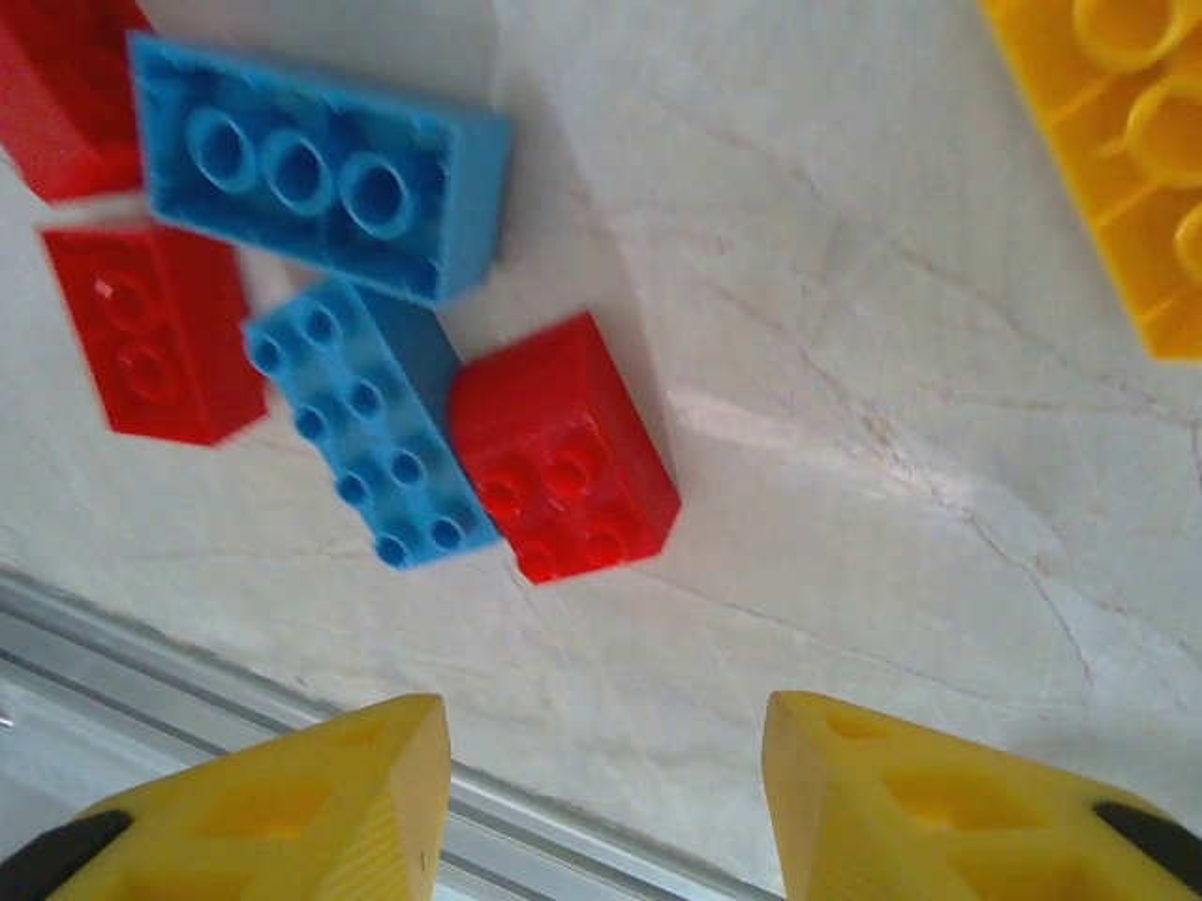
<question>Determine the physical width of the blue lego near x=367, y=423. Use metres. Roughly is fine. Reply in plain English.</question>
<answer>Measured across, the blue lego near x=367, y=423 comes to 0.03 m.</answer>
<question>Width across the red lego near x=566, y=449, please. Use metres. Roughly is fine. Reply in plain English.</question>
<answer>The red lego near x=566, y=449 has a width of 0.04 m.</answer>
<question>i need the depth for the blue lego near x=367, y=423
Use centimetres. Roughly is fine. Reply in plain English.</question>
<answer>The depth of the blue lego near x=367, y=423 is 15 cm.</answer>
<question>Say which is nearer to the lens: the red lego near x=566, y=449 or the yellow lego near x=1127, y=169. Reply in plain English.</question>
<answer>The nearer to the camera, of the red lego near x=566, y=449 and the yellow lego near x=1127, y=169, is the yellow lego.</answer>
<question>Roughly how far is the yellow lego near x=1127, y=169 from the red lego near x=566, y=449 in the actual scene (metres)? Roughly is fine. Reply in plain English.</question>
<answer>The 3D distance between the yellow lego near x=1127, y=169 and the red lego near x=566, y=449 comes to 0.09 m.</answer>
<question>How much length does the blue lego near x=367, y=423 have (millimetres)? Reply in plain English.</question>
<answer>Taking its longest dimension, the blue lego near x=367, y=423 measures about 62 mm.</answer>
